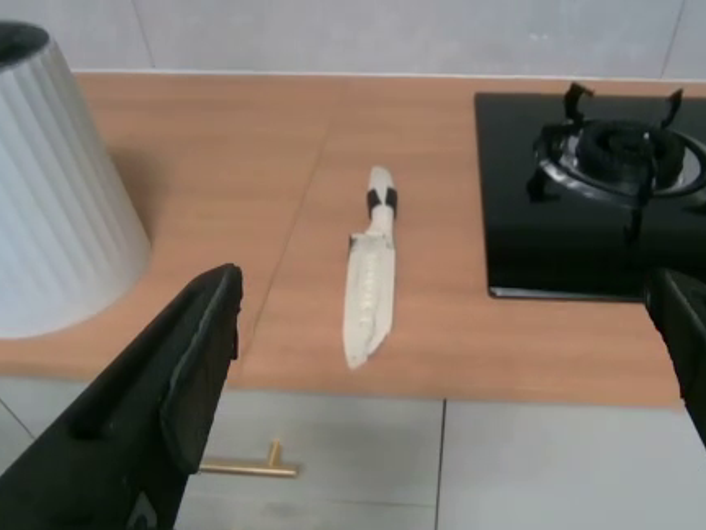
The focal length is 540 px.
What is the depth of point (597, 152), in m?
0.598
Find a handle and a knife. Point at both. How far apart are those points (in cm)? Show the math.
Handle: at (285, 471), depth ≈ 54.8 cm
Knife: at (371, 246), depth ≈ 48.1 cm
Difference in the image plane ≈ 24.3 cm
Depth difference = 54.8 − 48.1 = 6.7 cm
Distance = √(difference in the image plane² + depth difference²) = √(24.3² + 6.7²) = 25.2 cm
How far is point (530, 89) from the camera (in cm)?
76.4
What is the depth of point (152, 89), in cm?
73.9
